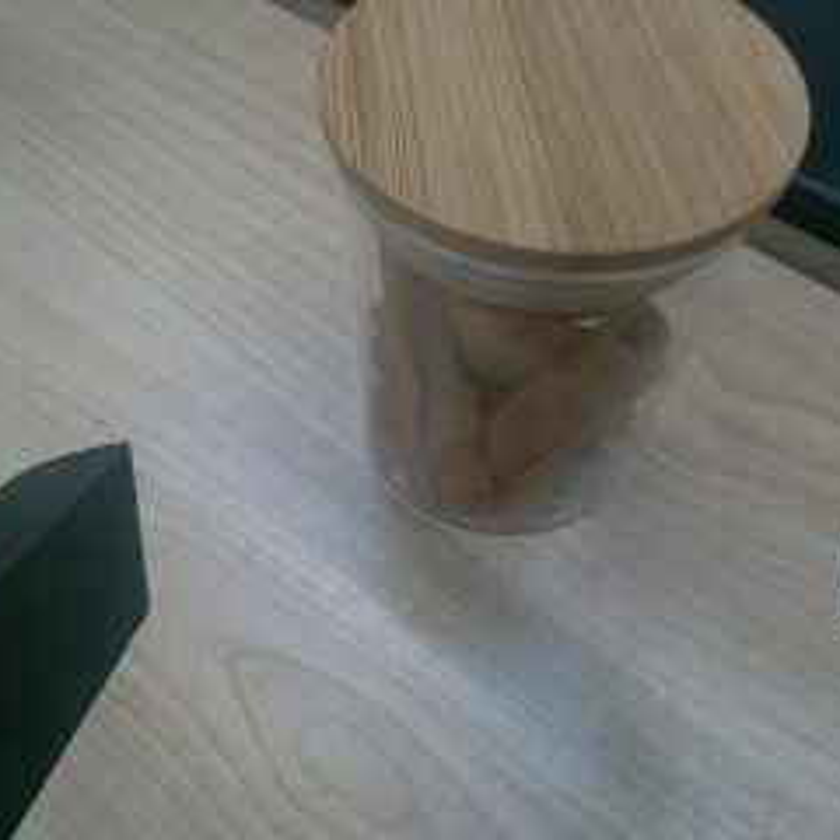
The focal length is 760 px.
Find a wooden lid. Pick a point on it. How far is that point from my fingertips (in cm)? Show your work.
Where the fingertips would meet: at (486, 465), depth ≈ 11.2 cm
Wooden lid: at (572, 131), depth ≈ 9.1 cm
Forward = object depth − fingertip depth = 9.1 − 11.2 = -2.1 cm
Right of the fingertips ≈ 0.9 cm
Down from the fingertips ≈ -4.1 cm
Distance = √(forward² + right² + down²) = √((-2.1)² + 0.9² + (-4.1)²) = 4.7 cm
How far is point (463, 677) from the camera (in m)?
0.12
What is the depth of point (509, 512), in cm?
12.9
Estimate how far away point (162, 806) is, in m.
0.11
